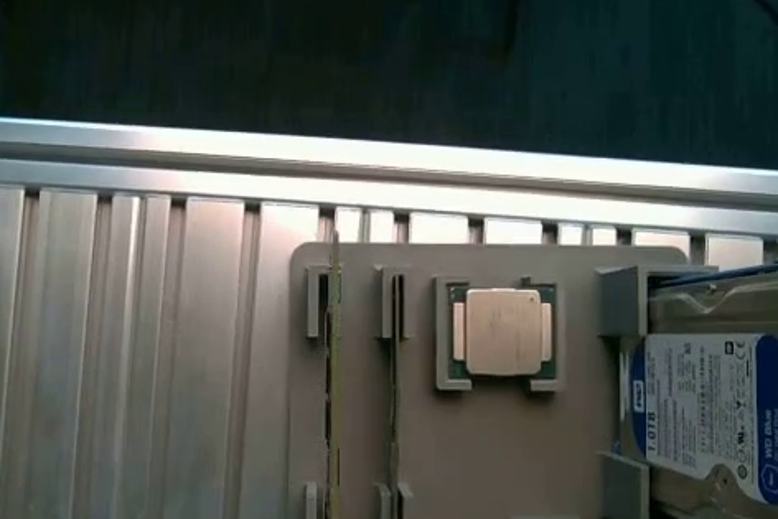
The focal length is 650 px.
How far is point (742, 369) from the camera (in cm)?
23.6
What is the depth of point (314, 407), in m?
0.337
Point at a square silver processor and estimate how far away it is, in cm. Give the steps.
Pixel: (506, 345)
Edges: (507, 289), (507, 374)
Apparent size = 374 - 289 = 85 px
True size: about 4.3 cm
Distance from the camera = focal length * true size / apparent size = 650 * 4.3 / 85 = 32.9 cm
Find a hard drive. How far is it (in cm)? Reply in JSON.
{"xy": [726, 381], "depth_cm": 24.6}
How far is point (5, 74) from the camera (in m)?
1.205
